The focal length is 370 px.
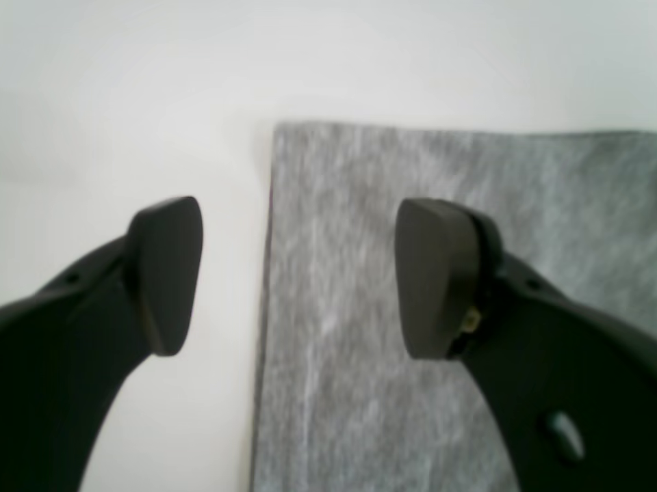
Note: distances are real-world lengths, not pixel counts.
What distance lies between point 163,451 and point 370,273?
115 mm

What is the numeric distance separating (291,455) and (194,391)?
4.9 centimetres

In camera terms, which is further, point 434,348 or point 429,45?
point 429,45

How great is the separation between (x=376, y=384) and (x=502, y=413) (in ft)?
0.263

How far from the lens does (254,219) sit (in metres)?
0.171

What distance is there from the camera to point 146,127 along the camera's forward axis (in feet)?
0.599

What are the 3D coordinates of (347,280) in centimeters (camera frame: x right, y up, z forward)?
(0.8, -1.5, 16.4)

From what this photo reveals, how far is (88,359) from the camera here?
0.222ft

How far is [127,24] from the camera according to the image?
0.643 feet

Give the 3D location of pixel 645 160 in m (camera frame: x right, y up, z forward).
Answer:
(0.140, 0.038, 0.172)

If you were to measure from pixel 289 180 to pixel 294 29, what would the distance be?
0.083m

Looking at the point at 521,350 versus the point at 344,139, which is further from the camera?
the point at 344,139

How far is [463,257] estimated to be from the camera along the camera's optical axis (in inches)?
2.99

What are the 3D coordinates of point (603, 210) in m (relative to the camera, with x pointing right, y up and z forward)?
(0.119, 0.016, 0.168)

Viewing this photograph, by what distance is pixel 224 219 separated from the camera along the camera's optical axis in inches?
6.75

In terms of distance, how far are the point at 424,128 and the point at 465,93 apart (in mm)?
27

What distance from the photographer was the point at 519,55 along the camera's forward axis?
0.605 ft

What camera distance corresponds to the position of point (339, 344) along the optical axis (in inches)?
6.23

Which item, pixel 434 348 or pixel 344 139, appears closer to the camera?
pixel 434 348

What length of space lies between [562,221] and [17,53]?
0.963 ft

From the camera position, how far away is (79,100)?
0.188m
